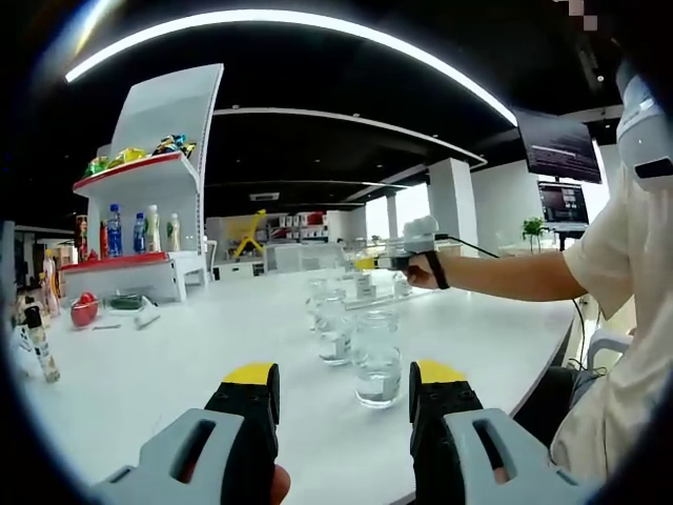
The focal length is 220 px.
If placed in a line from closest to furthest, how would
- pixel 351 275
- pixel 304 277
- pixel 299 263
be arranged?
pixel 351 275, pixel 304 277, pixel 299 263

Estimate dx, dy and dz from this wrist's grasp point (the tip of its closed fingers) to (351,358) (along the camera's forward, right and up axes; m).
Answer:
(0.149, 0.014, -0.084)

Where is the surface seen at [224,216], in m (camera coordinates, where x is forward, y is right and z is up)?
(6.027, -3.611, 1.224)

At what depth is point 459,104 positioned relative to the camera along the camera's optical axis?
8.068ft

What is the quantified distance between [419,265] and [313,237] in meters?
5.886

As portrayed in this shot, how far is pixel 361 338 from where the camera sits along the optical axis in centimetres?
18.5

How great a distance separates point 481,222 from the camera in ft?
16.232

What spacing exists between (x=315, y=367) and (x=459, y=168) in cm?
510.8

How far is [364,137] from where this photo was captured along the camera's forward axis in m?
3.524

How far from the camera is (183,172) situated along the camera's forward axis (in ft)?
2.274

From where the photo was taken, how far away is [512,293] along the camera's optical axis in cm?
31.8

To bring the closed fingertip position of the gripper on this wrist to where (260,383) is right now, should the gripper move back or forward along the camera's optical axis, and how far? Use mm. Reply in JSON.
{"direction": "back", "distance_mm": 44}

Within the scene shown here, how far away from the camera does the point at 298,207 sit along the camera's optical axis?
244.69 inches

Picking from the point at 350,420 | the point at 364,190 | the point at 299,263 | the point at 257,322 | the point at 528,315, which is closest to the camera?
the point at 350,420

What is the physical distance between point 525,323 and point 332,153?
4.383 metres

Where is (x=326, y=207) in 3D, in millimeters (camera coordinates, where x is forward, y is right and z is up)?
(6349, -482, 1409)

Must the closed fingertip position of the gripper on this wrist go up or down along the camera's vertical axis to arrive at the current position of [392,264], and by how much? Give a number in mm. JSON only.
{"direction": "up", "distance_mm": 34}

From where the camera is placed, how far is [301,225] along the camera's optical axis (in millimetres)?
6176

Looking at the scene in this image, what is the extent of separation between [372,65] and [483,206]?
14.856 ft

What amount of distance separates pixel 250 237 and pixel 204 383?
8.335ft

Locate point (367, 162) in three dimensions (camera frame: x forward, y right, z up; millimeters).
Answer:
(4610, 539, 2076)

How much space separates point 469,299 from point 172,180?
1.168 metres

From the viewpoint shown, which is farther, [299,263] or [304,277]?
[299,263]

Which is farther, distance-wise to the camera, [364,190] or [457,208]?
[364,190]

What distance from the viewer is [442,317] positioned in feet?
1.293

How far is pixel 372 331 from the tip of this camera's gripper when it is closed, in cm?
6.4

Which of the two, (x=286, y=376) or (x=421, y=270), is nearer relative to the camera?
(x=286, y=376)
